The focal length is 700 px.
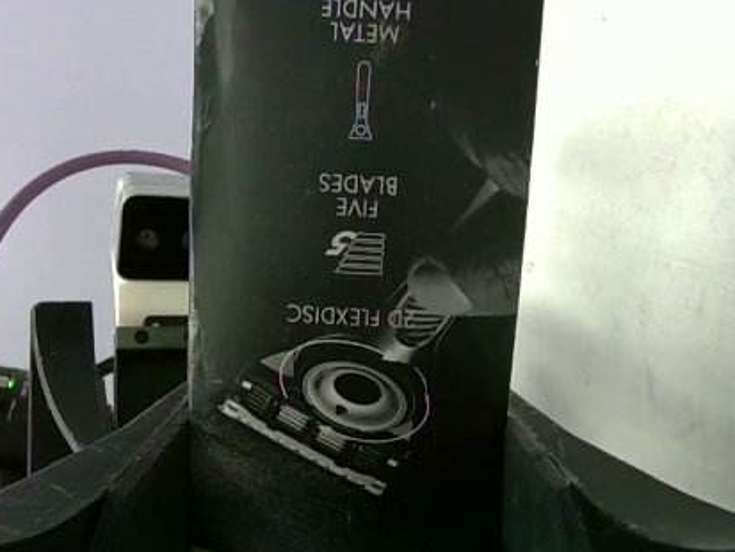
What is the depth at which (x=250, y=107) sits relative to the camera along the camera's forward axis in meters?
0.108

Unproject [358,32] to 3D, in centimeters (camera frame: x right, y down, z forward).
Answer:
(-0.1, -3.7, 10.8)

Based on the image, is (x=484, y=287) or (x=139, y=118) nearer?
(x=484, y=287)

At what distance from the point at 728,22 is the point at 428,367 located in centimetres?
23.5

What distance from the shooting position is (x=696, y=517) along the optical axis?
7.3 cm

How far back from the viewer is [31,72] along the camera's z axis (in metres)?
0.591

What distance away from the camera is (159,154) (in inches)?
24.73

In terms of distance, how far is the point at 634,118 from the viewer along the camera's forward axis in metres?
0.319

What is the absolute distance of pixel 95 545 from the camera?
7.6cm

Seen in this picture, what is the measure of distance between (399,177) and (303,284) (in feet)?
0.074

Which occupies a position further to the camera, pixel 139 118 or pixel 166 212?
pixel 139 118

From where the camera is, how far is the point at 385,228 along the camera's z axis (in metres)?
0.111

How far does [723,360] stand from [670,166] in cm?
8.6

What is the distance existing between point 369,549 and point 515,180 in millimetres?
64

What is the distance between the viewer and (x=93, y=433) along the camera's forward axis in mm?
227

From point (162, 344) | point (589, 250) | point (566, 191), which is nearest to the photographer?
point (162, 344)

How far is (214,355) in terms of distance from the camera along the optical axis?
11.1cm

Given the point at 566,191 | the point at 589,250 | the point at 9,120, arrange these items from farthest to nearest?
1. the point at 9,120
2. the point at 566,191
3. the point at 589,250

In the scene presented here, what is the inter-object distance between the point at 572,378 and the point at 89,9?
0.505m

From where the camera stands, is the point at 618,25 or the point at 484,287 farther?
the point at 618,25

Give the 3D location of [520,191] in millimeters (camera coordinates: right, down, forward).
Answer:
(24, -13, 112)

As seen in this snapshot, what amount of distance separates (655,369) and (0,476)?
287mm

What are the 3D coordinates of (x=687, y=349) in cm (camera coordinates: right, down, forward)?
(12.1, 2.8, 26.6)
